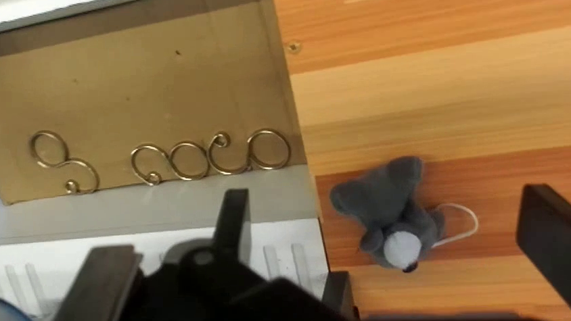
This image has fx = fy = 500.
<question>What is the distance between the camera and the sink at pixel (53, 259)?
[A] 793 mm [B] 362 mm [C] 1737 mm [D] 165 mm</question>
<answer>B</answer>
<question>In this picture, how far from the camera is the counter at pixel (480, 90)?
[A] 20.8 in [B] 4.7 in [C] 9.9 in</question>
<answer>C</answer>
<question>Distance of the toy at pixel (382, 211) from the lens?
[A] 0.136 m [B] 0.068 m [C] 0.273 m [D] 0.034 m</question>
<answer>C</answer>
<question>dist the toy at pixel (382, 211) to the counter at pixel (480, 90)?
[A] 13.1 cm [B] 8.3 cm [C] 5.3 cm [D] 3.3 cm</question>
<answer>B</answer>
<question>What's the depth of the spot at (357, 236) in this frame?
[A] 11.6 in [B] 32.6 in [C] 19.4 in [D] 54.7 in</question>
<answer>A</answer>
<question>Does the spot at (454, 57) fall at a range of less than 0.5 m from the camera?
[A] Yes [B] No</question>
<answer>A</answer>
